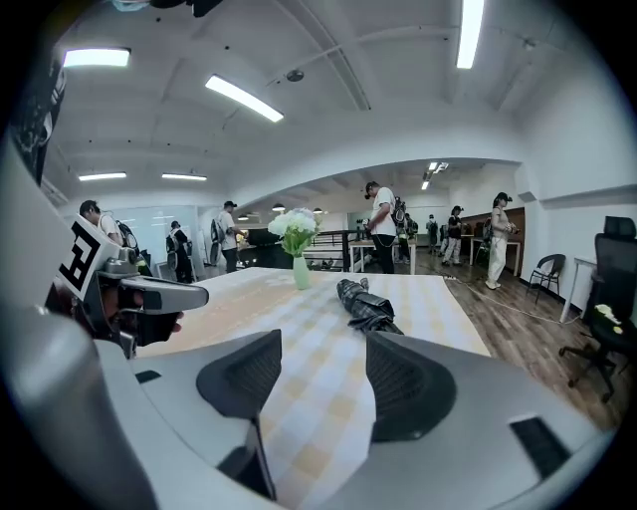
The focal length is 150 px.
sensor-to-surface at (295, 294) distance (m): 0.5
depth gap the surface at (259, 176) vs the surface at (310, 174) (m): 0.8
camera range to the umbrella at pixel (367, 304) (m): 0.3
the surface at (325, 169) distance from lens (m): 3.0
